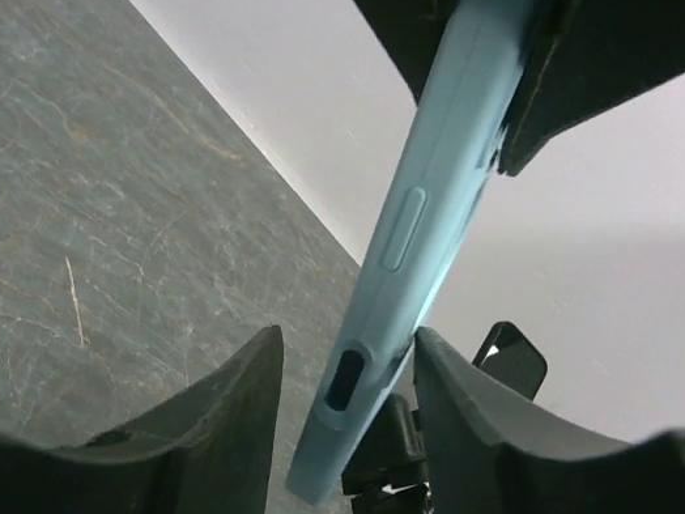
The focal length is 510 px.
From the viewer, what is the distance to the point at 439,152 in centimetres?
8.8

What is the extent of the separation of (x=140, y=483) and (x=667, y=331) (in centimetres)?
80.4

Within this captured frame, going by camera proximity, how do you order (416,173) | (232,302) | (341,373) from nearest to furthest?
(416,173)
(341,373)
(232,302)

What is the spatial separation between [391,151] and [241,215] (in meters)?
0.234

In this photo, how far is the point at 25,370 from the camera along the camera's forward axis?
0.941 feet

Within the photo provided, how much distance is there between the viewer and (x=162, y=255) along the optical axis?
16.79 inches

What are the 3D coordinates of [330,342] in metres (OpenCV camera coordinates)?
(-0.013, 0.091, 0.545)

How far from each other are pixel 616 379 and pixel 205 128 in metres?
0.666

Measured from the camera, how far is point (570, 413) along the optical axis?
2.533ft

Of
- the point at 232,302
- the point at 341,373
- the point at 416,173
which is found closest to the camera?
the point at 416,173

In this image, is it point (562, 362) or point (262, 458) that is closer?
point (262, 458)

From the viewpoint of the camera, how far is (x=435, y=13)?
7.6cm

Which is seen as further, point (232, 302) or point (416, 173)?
point (232, 302)

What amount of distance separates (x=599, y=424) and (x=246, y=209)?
0.622 m

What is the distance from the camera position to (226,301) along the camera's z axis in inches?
17.90

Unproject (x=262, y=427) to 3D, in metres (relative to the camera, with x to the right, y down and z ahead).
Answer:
(-0.016, 0.035, 0.104)

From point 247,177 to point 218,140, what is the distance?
0.181ft

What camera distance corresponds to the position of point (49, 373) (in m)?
0.297

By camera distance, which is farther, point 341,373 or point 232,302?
point 232,302

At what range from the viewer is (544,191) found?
659 millimetres

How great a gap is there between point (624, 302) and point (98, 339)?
25.70 inches

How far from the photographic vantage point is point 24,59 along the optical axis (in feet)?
1.423

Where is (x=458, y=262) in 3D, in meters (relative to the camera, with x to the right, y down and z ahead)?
(0.163, 0.007, 0.719)
